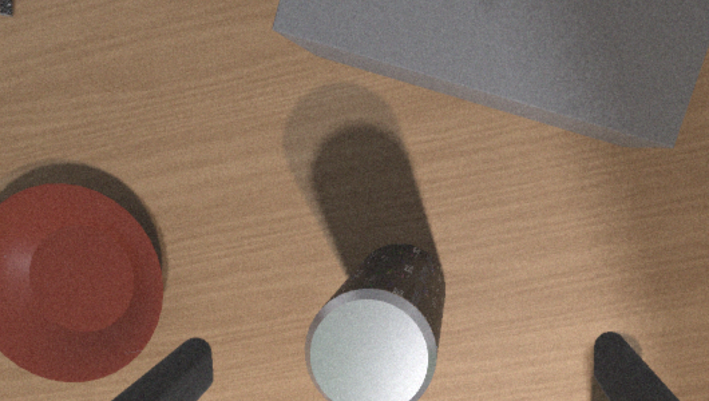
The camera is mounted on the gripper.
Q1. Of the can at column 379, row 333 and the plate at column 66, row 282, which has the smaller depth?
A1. the can

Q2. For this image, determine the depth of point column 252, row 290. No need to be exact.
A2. roughly 39 cm

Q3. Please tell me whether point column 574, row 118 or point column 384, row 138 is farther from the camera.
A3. point column 384, row 138

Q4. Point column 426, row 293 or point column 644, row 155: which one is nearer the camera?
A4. point column 426, row 293

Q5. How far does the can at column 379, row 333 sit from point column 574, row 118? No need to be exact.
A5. roughly 15 cm

